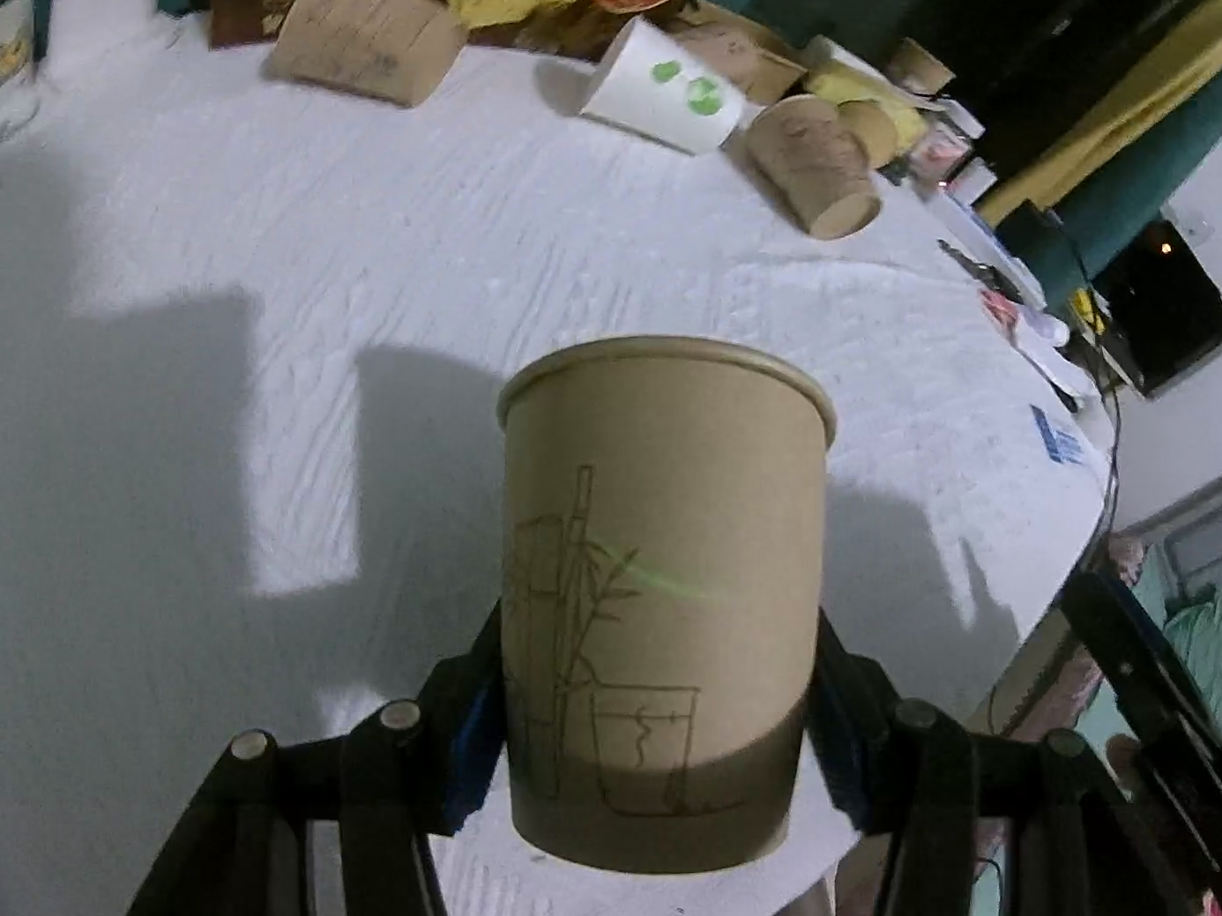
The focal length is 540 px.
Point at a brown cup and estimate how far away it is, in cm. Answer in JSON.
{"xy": [663, 465], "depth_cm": 8.3}
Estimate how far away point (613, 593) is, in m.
0.079
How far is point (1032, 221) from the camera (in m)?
0.474
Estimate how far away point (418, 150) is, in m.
0.204
